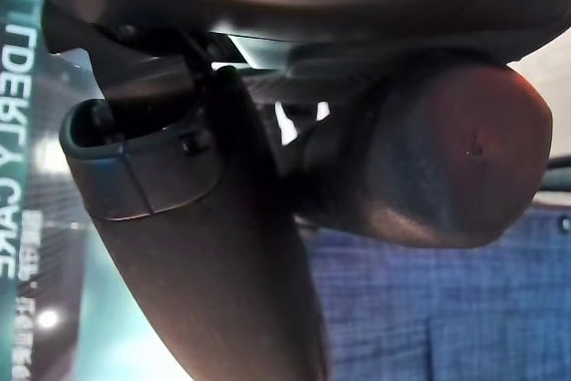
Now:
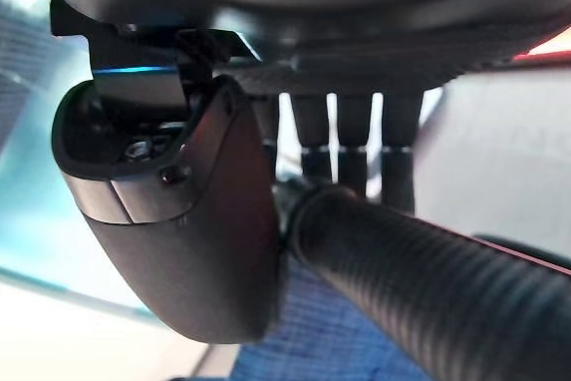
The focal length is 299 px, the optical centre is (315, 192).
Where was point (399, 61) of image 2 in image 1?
on the gripper
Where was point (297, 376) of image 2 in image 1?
hidden
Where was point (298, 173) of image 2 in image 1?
hidden
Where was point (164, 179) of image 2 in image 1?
on the gripper
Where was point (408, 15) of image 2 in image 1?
on the gripper
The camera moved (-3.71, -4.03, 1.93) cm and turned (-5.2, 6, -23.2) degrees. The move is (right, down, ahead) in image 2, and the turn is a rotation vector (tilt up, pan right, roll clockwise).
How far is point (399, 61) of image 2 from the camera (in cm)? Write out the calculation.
In image 1: it moves with the camera, so can't triangulate
Estimated depth ≈ 6.2 cm
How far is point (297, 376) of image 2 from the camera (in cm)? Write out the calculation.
In image 1: hidden, so can't triangulate
Estimated depth ≈ 16.2 cm
